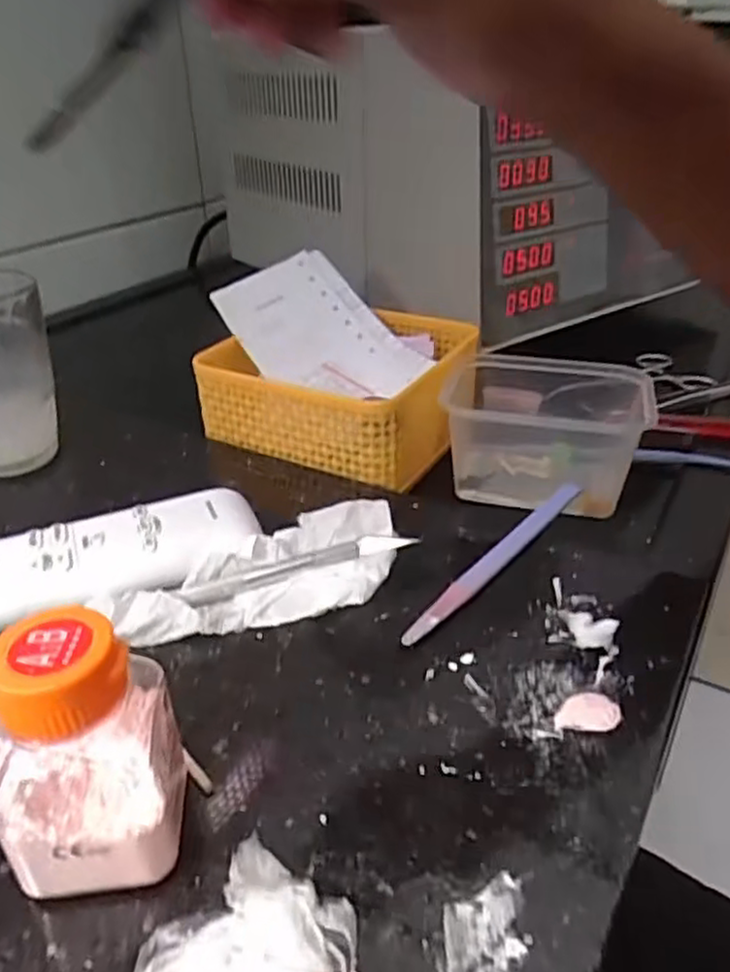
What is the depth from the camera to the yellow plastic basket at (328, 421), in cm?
42.8
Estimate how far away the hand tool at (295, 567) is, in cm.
29.3
